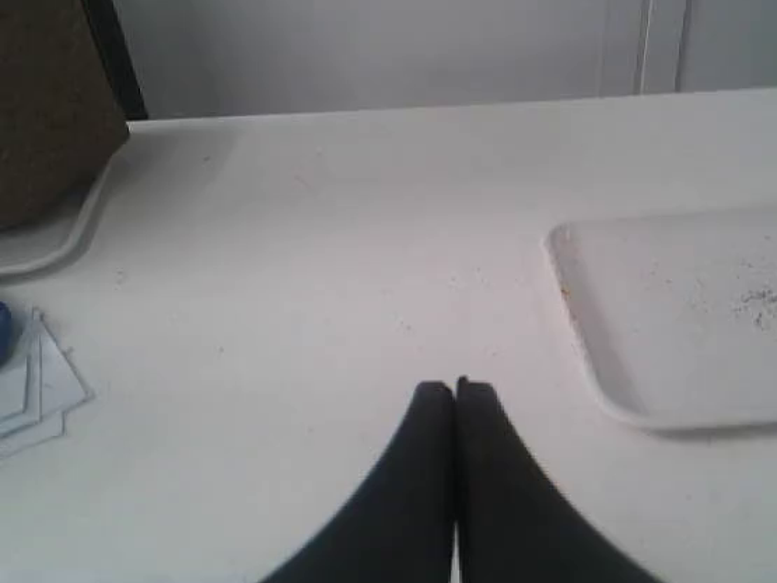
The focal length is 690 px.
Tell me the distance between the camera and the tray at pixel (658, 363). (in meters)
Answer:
around 0.375 meters
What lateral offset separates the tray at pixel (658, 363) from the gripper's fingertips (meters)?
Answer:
right by 0.114 meters
